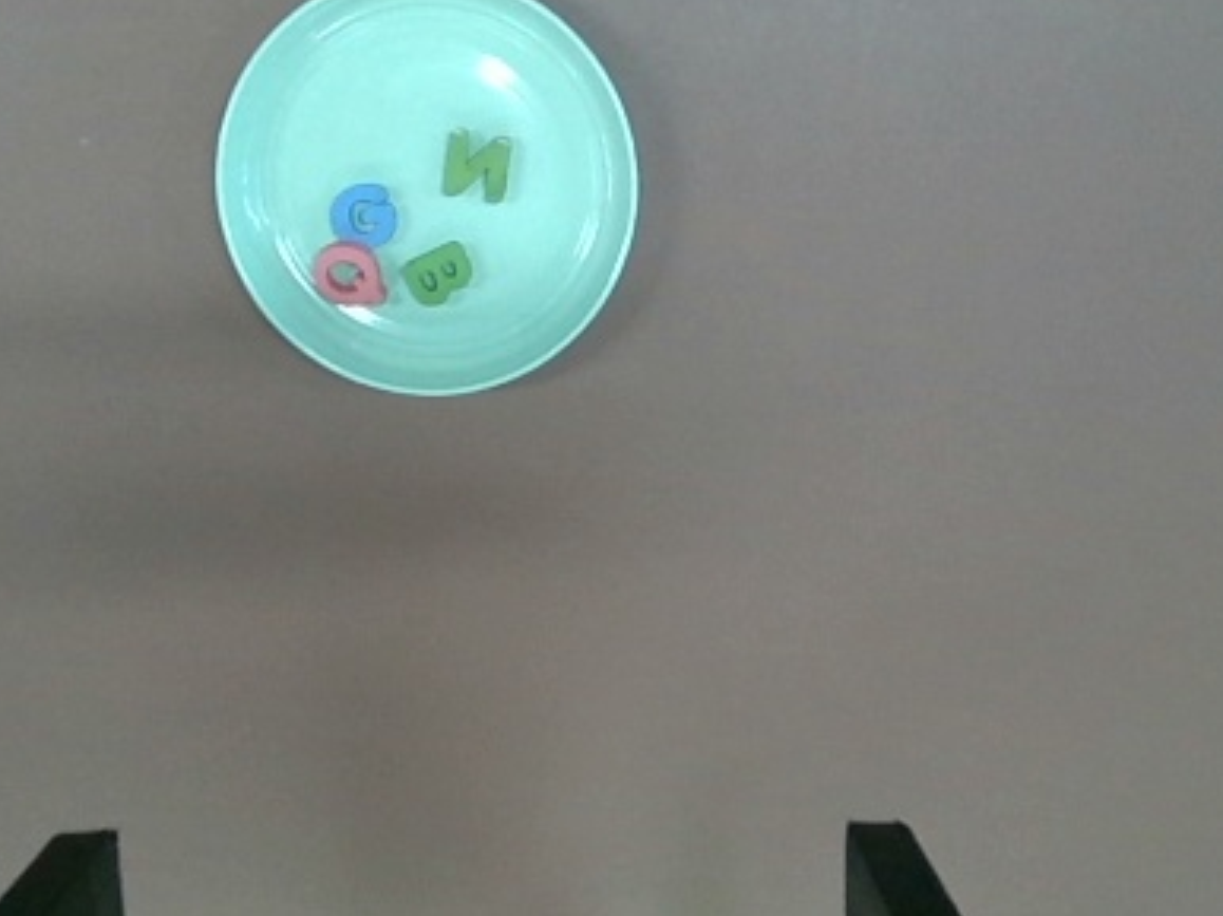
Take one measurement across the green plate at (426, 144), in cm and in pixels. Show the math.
Real size ≈ 19.6 cm
Edge pixels: (217, 182), (635, 182)
Size in pixels = 635 - 217 = 418 px
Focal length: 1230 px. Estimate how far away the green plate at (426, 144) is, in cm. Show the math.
Distance from the camera = focal length × real size / size in pixels = 1230 × 19.6 / 418 = 57.7 cm
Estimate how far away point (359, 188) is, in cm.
59.1
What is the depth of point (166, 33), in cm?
58.4
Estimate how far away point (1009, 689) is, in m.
0.647
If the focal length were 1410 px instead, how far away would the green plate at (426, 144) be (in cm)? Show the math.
Distance from the camera = focal length × real size / size in pixels = 1410 × 19.6 / 418 = 66.1 cm
